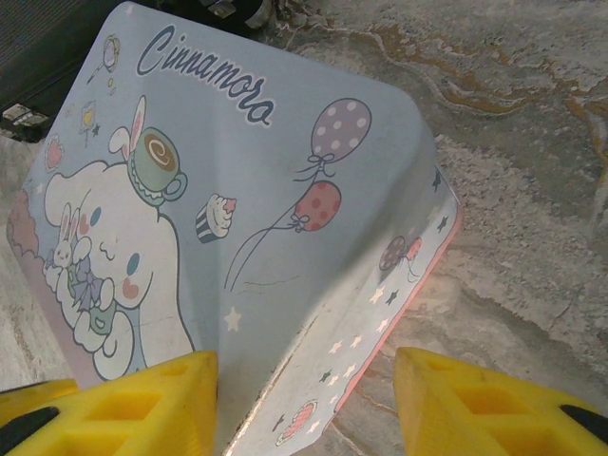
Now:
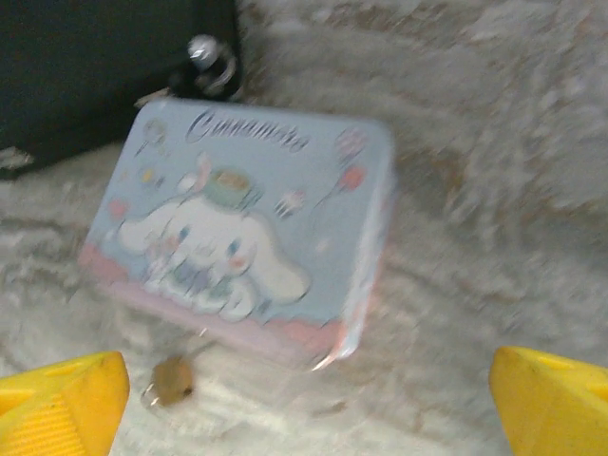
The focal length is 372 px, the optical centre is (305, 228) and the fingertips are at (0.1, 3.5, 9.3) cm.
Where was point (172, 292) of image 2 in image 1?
[65, 294]
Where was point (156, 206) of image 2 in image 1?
[83, 165]
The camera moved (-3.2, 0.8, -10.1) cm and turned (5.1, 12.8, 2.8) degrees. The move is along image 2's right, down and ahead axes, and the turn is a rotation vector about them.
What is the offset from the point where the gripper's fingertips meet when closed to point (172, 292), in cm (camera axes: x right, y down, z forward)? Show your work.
Same point in image 1: (65, 294)
Lens distortion: small
Without the rotation = (65, 294) rotated by (-5.1, -12.8, -2.8) degrees = (-78, 363)
Parallax in x = -78 - 172 = -250 px
Pixels from centre = -78 - 305 = -383 px
Depth = (focal length × move right - pixels from centre × move ahead) / parallax = (372 × (-3.2) - (-383) × (-10.1)) / (-250) = (-1190.4 - 3868.3) / (-250) = -5058.7 / (-250) = 20.2 cm
Right of the camera = (x - centre x) × depth / focal length = (172 - 305) × 20.2 / 372 = -7.2 cm
Down from the camera = (y - centre y) × depth / focal length = (292 - 228) × 20.2 / 372 = 3.5 cm
From the fingertips = (right, down, depth) - fingertips = (-7.2, 3.5, 20.2) - (0.1, 3.5, 9.3) = (-7.3, 0.0, 10.9) cm
If I closed now, would that point be between the fingertips? no
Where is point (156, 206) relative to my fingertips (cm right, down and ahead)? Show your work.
Same point in image 1: (83, 165)
Lens distortion: small
Without the rotation = (83, 165) rotated by (-5.1, -12.8, -2.8) degrees = (-49, 205)
Parallax in x = -49 - 156 = -205 px
Pixels from centre = -49 - 305 = -354 px
Depth = (focal length × move right - pixels from centre × move ahead) / parallax = (372 × (-3.2) - (-354) × (-10.1)) / (-205) = (-1190.4 - 3575.4) / (-205) = -4765.8 / (-205) = 23.2 cm
Right of the camera = (x - centre x) × depth / focal length = (156 - 305) × 23.2 / 372 = -9.3 cm
Down from the camera = (y - centre y) × depth / focal length = (206 - 228) × 23.2 / 372 = -1.4 cm
From the fingertips = (right, down, depth) - fingertips = (-9.3, -1.4, 23.2) - (0.1, 3.5, 9.3) = (-9.4, -4.9, 13.9) cm
If I closed now, would that point be between the fingertips? no
